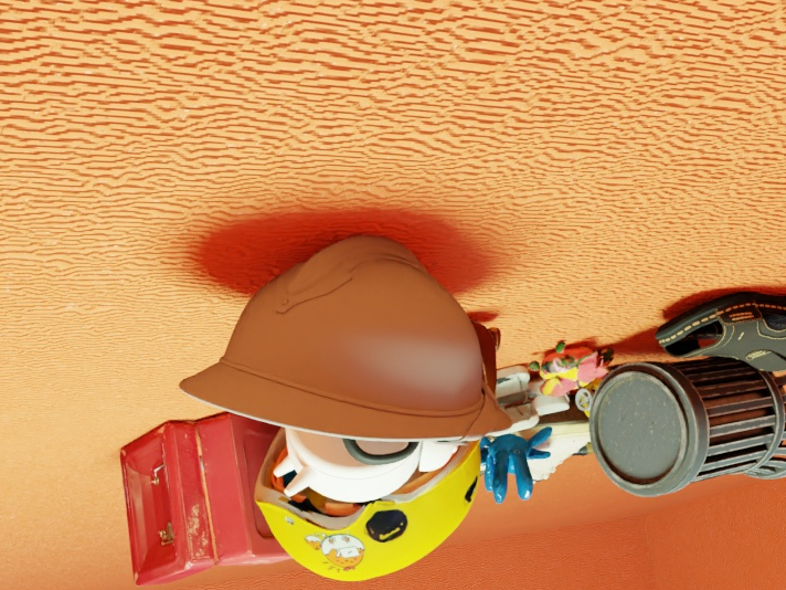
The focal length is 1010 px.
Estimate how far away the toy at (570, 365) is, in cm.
107.0
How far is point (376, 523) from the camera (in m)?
0.96
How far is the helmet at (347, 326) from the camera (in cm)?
67.9
